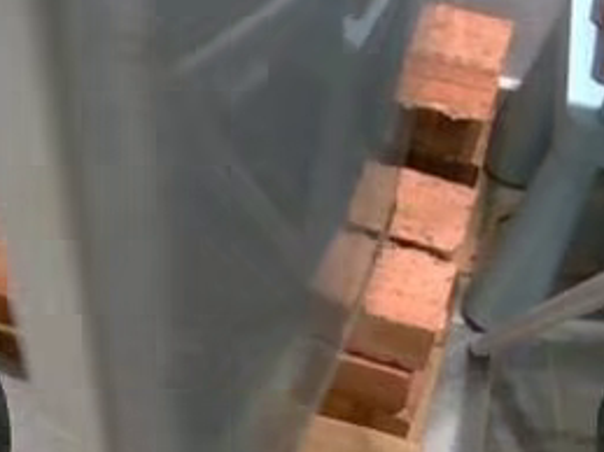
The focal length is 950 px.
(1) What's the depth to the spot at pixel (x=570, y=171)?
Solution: About 88.7 centimetres
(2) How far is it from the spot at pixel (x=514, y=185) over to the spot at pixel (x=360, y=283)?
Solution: About 40.3 centimetres
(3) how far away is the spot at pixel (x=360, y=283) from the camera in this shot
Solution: About 79.2 centimetres
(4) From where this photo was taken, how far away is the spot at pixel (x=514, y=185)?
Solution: About 113.1 centimetres
